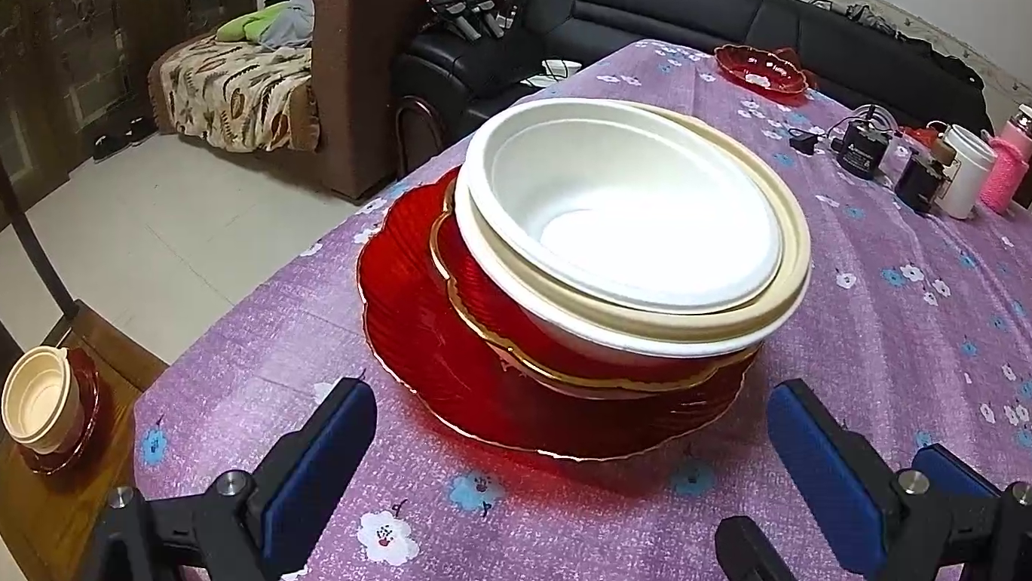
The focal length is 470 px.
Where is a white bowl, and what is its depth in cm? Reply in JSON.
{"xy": [620, 204], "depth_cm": 23.3}
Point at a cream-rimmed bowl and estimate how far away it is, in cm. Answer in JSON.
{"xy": [789, 265], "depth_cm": 16.9}
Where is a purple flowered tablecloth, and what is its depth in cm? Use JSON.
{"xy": [574, 567], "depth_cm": 15.5}
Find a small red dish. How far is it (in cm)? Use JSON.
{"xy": [762, 69], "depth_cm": 71.7}
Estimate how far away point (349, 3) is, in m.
1.018
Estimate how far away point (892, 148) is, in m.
0.589
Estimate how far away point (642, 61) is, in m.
0.647
